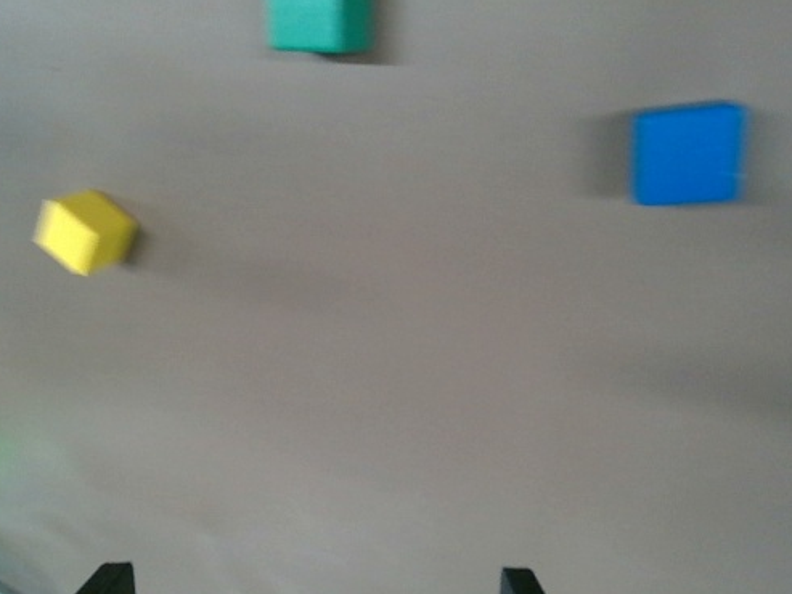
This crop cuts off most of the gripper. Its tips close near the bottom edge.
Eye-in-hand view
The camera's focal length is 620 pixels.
Input: What's the planar correction from the current tool axis to the blue block at (688,145)? Round it.
Output: 18 centimetres right and 15 centimetres up
Input: Shift the hand to face the green cube: how much over and up or down? Round it.
Output: 1 centimetre left and 24 centimetres up
Input: how far in front of the tool tip is the blue block at (688,145), along the approach
Round it.
Output: approx. 18 centimetres
Input: How much further along its pointing direction must the tool tip go to reach the level of the green cube? Round it.
Output: approx. 24 centimetres
